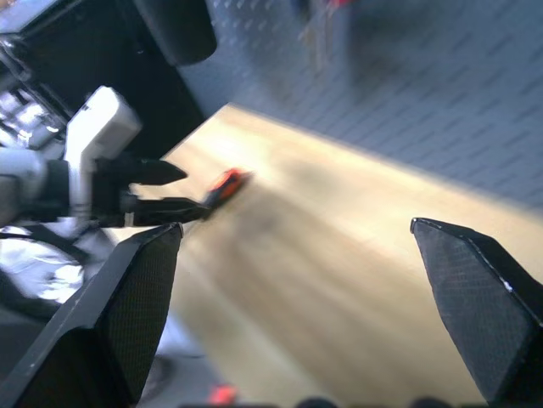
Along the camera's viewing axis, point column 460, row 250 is 8.0 cm out.
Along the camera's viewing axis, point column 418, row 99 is 29.4 cm out.
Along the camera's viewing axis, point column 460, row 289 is 8.0 cm out.
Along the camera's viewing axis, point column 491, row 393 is 6.8 cm out.
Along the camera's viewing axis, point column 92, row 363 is 6.3 cm out.
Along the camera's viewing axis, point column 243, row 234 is 40.0 cm out.
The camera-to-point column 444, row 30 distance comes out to 23.2 cm.
